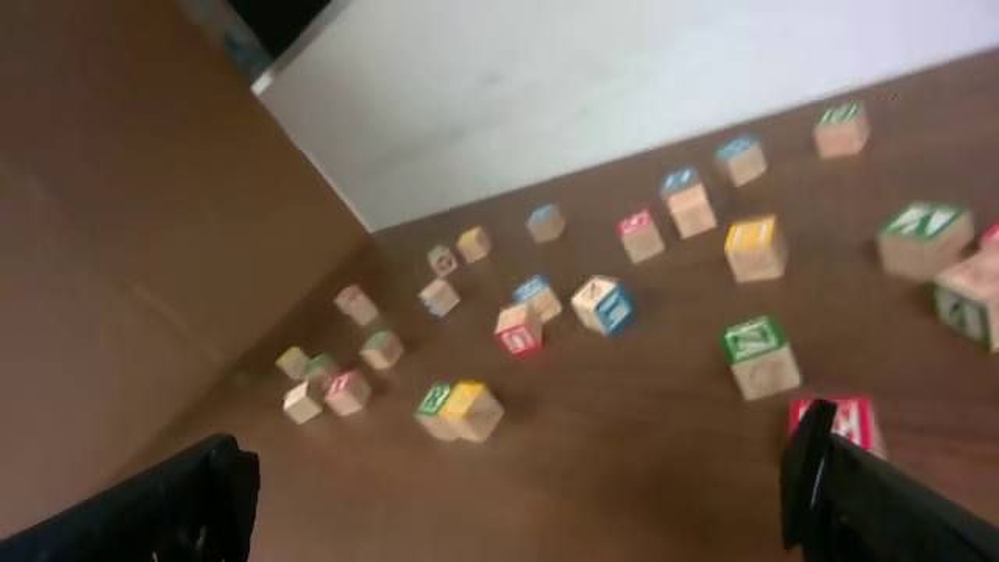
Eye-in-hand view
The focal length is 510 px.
Sweeping across the image from its left edge, which of the yellow-faced wooden cube seen at <754, 242> or the red-edged cube seen at <519, 322> would the gripper draw level with first?

the red-edged cube

If this shot were printed on clear film and looked at from the back, would the red-edged cube seen at <519, 322> appear on the right or left of the yellow-faced wooden cube seen at <754, 242>?

right

